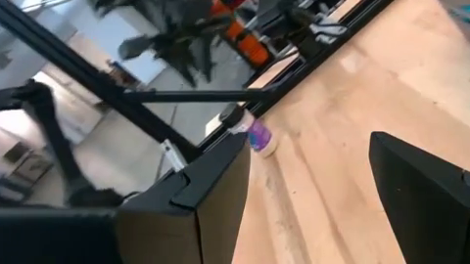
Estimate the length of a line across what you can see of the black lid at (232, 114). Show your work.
True size ≈ 4.2 cm
Opposite edges: (223, 124), (240, 106)
Apparent size = √((240 − 223)² + (124 − 106)²) = 25 px
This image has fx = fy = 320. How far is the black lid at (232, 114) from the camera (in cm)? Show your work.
Distance = focal length × true size ÷ apparent size = 320 × 4.2 ÷ 25 = 53.8 cm
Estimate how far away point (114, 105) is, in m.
0.632
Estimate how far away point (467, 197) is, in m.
0.062
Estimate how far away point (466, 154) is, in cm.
32.9
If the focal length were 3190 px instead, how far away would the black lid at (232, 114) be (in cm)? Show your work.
Distance = focal length × true size ÷ apparent size = 3190 × 4.2 ÷ 25 = 535.9 cm
